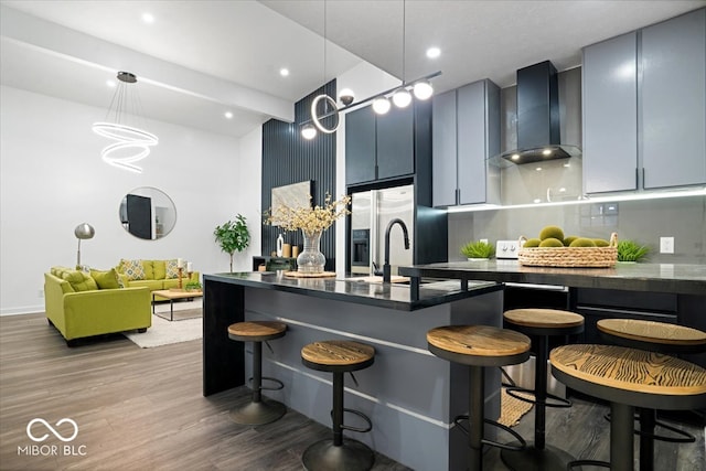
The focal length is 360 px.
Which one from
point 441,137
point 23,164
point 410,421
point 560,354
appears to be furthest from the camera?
point 23,164

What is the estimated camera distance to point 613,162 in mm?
2930

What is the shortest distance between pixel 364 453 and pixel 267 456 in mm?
520

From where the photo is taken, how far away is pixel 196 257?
8141mm

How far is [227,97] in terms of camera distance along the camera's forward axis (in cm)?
611

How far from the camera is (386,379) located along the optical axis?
6.44 ft

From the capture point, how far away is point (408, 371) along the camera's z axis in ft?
6.13

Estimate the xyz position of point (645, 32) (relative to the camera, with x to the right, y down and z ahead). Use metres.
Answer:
(2.24, -1.55, 2.77)

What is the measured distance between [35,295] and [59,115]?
3149 mm

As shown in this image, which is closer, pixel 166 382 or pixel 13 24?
pixel 166 382

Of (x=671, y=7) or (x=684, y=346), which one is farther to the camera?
(x=671, y=7)

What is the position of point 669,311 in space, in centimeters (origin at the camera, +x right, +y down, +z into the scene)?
(209, 50, 239)

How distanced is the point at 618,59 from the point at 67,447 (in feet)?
15.2

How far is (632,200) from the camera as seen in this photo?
3088mm

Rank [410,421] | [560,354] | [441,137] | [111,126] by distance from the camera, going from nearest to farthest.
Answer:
[560,354] → [410,421] → [441,137] → [111,126]

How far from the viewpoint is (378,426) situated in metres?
1.99

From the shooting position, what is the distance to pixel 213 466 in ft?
6.07

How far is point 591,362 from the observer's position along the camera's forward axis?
3.83 feet

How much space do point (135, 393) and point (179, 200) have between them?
589 cm

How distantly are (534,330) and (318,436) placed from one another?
1363 millimetres

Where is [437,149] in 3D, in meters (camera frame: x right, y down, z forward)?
(0.97, -0.98, 4.14)

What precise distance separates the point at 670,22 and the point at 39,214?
28.1 ft

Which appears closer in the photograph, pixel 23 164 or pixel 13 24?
pixel 13 24
